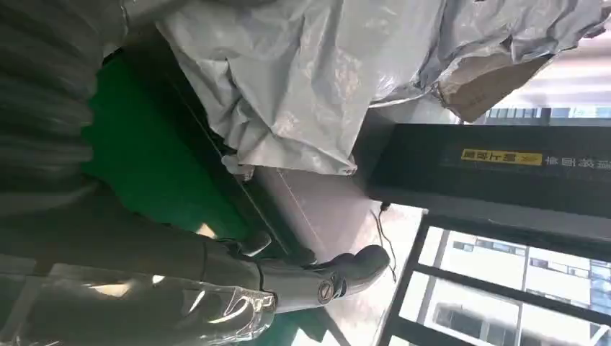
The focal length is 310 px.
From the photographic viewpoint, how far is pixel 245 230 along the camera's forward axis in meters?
0.41

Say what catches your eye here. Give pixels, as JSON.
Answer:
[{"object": "parcel", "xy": [302, 78]}]

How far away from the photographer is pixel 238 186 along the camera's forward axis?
13.25 inches

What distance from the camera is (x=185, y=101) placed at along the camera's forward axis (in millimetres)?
268

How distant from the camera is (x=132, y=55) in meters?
0.26
